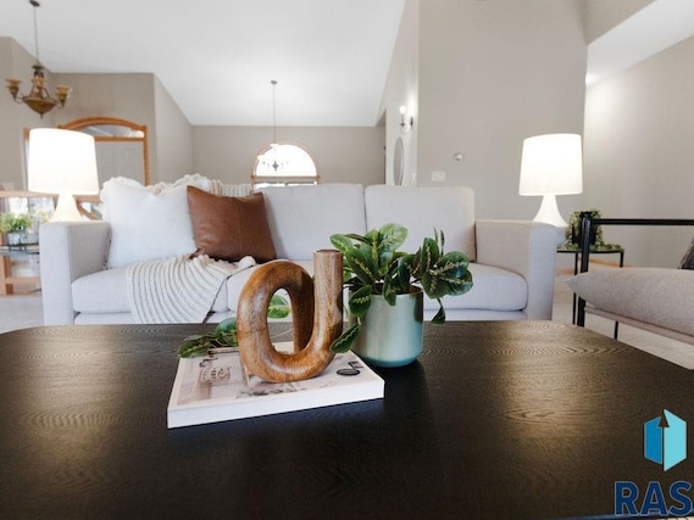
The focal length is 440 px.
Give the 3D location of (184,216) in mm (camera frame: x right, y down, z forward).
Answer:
(-818, -222, 2183)

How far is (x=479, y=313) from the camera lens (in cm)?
192

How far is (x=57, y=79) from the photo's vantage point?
6470mm

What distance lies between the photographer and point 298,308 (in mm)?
709

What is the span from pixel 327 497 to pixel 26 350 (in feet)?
2.53

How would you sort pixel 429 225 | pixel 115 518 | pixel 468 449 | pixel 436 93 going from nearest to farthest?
pixel 115 518, pixel 468 449, pixel 429 225, pixel 436 93

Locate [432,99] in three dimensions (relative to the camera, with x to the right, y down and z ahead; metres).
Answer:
(0.84, -1.59, 4.37)

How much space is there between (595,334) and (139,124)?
705 cm

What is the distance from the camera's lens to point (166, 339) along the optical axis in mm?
947

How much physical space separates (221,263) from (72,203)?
1415mm

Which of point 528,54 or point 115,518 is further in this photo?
point 528,54

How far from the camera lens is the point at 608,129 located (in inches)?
220

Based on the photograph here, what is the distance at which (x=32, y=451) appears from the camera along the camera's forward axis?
19.4 inches

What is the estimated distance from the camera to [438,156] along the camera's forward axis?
4.43 meters

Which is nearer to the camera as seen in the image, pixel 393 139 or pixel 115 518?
pixel 115 518

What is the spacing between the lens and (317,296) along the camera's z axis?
670 mm

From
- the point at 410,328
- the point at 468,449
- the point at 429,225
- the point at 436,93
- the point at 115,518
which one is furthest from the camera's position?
the point at 436,93

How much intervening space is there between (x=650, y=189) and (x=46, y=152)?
5.61 meters

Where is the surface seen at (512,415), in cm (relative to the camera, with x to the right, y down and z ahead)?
(23, 21, 60)

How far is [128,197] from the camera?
2.13m

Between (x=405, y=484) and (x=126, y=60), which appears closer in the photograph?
(x=405, y=484)

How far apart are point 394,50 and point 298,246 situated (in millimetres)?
4723

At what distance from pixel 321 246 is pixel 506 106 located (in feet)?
10.1
